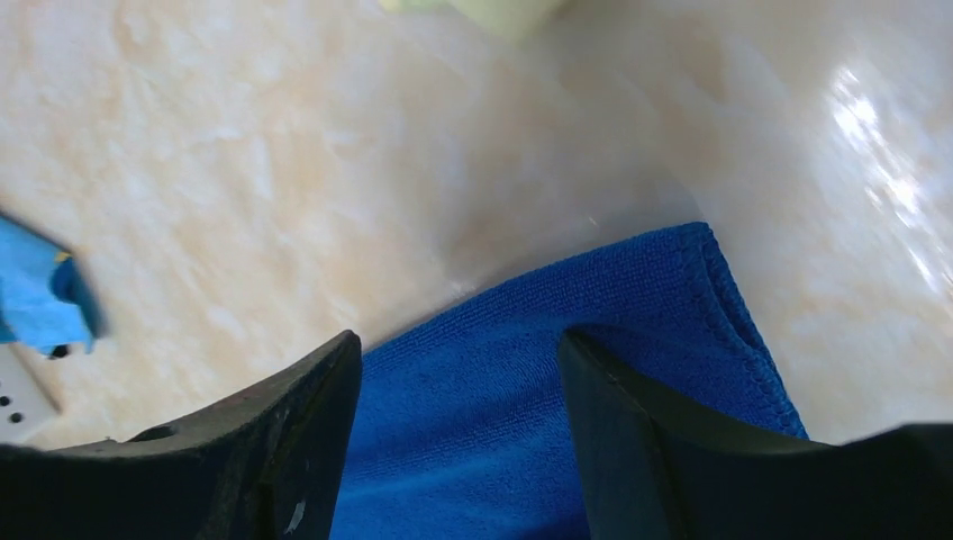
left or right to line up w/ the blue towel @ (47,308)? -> left
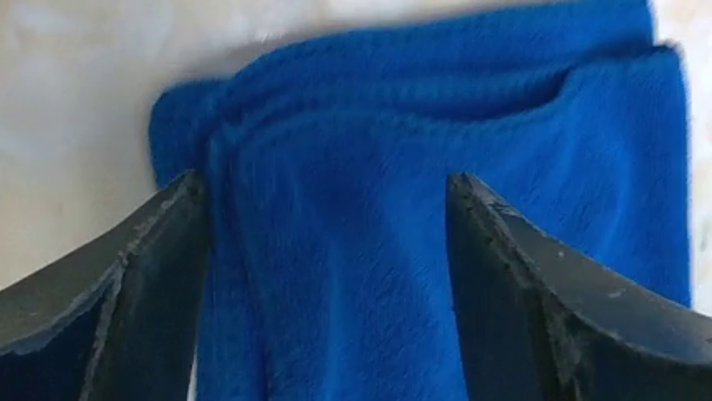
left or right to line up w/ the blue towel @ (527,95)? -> right
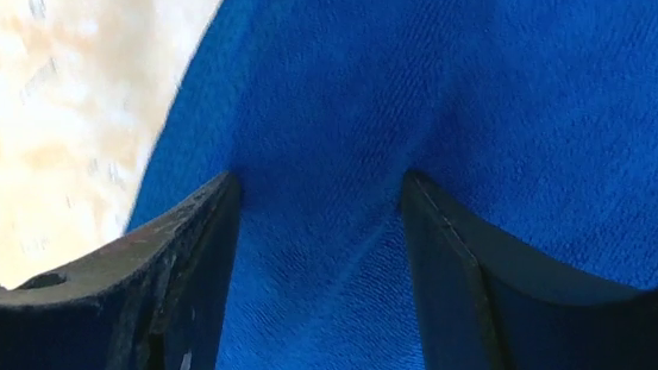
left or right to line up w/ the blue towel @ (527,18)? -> right
